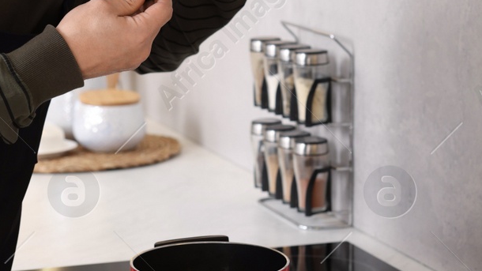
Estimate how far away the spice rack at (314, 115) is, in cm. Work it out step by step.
Endpoints: (327, 32), (302, 229)
Real size ≈ 32.0 cm
Size in the image = √((327 − 302)² + (229 − 32)²) = 199 px
Focal length ≈ 1120 px
Depth = focal length × real size ÷ size in the image = 1120 × 32.0 ÷ 199 = 180.1 cm
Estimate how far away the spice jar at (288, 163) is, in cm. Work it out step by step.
Endpoints: (298, 128), (284, 202)
Real size ≈ 12.3 cm
Size in the image = √((298 − 284)² + (202 − 128)²) = 75 px
Depth = focal length × real size ÷ size in the image = 1120 × 12.3 ÷ 75 = 183.7 cm
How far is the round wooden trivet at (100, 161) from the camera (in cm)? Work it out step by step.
Endpoints: (34, 171), (180, 143)
Real size ≈ 29.9 cm
Size in the image = √((180 − 34)² + (171 − 143)²) = 149 px
Depth = focal length × real size ÷ size in the image = 1120 × 29.9 ÷ 149 = 224.8 cm
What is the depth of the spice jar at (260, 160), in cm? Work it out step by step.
Endpoints: (268, 117), (254, 187)
Real size ≈ 12.0 cm
Size in the image = √((268 − 254)² + (187 − 117)²) = 71 px
Depth = focal length × real size ÷ size in the image = 1120 × 12.0 ÷ 71 = 189.3 cm
